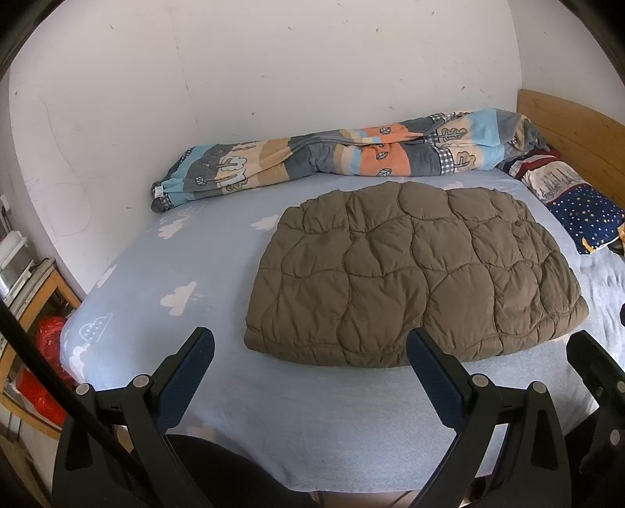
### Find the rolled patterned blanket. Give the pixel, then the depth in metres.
(331,160), 0.796 m

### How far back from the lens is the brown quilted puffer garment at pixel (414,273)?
0.290 m.

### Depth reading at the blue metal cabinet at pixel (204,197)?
No blue metal cabinet in view.

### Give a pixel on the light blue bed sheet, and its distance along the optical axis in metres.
(163,270), 0.569 m

